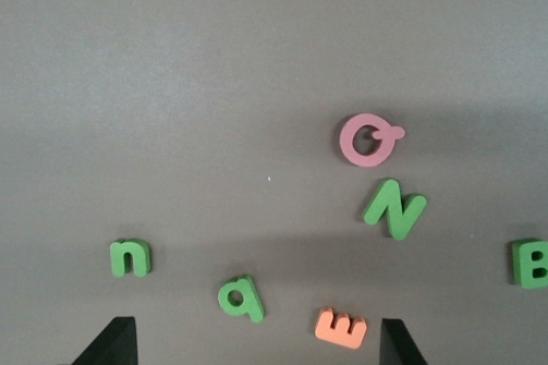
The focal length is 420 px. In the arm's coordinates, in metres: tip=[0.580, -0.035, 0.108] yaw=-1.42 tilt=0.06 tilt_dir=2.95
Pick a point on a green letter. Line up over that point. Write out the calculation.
Green letter: pixel (536, 270)
Spot straight below the gripper: (272, 252)
Gap right in the picture ~ 0.174 m
Gap up in the picture ~ -0.015 m
Picture right, in the arm's axes = (cos(yaw), sin(yaw)) = (cos(-1.42), sin(-1.42)) = (0.150, -0.989)
Picture up, in the arm's axes = (-sin(yaw), cos(yaw)) = (0.989, 0.150)
Move = gap right * picture right + gap up * picture up = 0.174 * (0.150, -0.989) + (-0.015) * (0.989, 0.150) = (0.011, -0.174) m
Target = tip + move = (0.580, -0.035) + (0.011, -0.174) = (0.591, -0.209) m
Length of the move = sqrt(0.011**2 + (-0.174)**2) = 0.174 m
Already lined up (within 0.02 m)? 0.174 >= 0.02, so no
